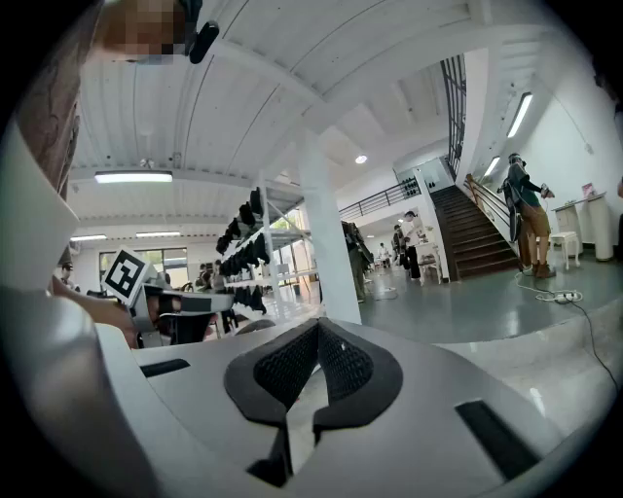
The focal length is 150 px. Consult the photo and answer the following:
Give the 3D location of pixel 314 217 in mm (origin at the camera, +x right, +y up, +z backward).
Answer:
(-23, 289, -1351)

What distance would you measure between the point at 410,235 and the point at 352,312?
8.311ft

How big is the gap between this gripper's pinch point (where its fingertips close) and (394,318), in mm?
1809

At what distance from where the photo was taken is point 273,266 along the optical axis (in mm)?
1067

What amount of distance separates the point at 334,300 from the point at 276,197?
117.5 centimetres

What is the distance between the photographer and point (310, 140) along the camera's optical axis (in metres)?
1.397

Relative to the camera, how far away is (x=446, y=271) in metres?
2.029

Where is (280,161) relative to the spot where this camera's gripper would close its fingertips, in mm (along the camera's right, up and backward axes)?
(-543, 1352, -1879)

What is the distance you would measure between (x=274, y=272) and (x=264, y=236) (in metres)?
0.294

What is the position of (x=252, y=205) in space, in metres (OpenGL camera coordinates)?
(-0.525, 0.345, -1.106)

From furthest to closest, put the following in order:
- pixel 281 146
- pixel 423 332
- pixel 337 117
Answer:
1. pixel 281 146
2. pixel 337 117
3. pixel 423 332

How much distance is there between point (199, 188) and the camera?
7.443 ft

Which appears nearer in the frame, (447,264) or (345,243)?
(345,243)

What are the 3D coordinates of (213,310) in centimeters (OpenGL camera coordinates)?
(-13.0, -7.8, -15.3)

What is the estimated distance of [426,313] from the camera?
1.328 meters

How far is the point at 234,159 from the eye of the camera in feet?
6.212

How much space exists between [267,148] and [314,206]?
142.4cm

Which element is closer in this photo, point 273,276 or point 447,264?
point 273,276

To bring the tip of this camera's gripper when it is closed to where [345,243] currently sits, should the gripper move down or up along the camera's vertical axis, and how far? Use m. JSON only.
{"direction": "up", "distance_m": 0.098}

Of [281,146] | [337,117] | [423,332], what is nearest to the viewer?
[423,332]

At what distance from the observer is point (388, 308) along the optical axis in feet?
5.978

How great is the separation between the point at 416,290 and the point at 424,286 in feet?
0.803

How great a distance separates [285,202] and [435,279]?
3089mm

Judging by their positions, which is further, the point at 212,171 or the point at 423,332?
the point at 212,171

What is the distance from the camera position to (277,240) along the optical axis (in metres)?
1.637

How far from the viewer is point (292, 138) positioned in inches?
62.05

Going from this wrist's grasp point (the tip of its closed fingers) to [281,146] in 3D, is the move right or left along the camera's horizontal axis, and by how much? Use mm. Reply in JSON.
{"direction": "left", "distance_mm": 484}
